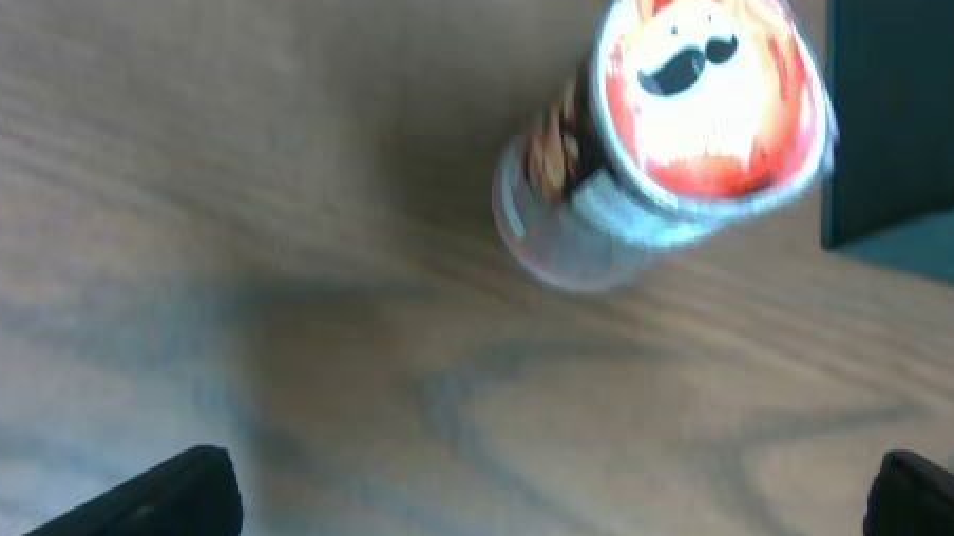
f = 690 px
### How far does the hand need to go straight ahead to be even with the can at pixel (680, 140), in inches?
3.8 in

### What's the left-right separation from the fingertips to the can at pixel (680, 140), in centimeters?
3.5 cm to the right

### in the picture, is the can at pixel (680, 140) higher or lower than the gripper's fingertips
higher

